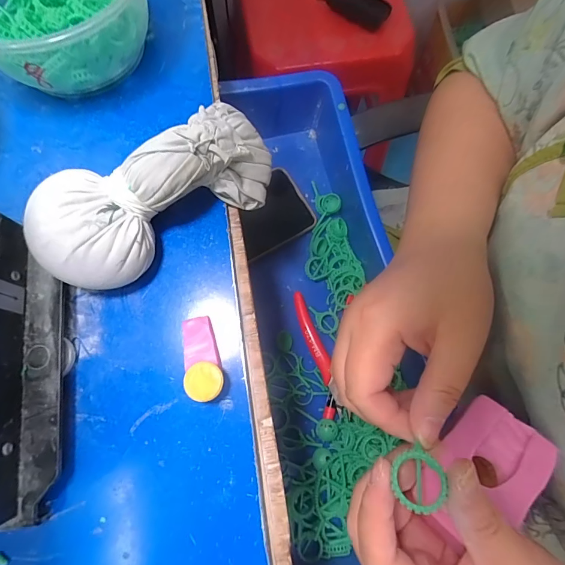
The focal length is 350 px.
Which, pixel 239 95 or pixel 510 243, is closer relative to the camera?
pixel 510 243

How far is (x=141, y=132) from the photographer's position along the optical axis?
23.7cm

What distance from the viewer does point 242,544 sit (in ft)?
0.59

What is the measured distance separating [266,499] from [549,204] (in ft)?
0.73

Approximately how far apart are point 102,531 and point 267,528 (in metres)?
0.08

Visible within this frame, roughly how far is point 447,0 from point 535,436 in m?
1.06

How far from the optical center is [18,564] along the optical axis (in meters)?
0.18

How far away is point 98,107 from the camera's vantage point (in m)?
0.24

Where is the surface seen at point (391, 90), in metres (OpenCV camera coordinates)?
(0.206, -0.362, 0.669)

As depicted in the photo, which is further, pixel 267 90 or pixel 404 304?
pixel 267 90

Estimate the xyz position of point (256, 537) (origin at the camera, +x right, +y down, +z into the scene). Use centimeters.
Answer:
(-1.3, 12.9, 18.0)

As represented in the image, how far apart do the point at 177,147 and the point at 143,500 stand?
0.18 metres

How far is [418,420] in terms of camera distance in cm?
16.5

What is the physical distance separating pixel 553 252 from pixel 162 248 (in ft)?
0.73

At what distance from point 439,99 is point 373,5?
1.440 ft

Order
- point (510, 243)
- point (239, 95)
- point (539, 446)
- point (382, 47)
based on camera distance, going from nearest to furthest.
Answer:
1. point (539, 446)
2. point (510, 243)
3. point (239, 95)
4. point (382, 47)

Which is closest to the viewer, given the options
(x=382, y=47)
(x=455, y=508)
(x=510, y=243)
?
(x=455, y=508)

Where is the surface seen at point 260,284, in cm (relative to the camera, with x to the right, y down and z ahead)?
(-2.2, 0.2, 35.8)

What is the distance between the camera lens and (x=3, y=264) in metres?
0.18

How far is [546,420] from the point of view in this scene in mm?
203

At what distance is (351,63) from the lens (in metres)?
0.61

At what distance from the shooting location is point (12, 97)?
24.4cm

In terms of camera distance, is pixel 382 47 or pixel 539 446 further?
pixel 382 47
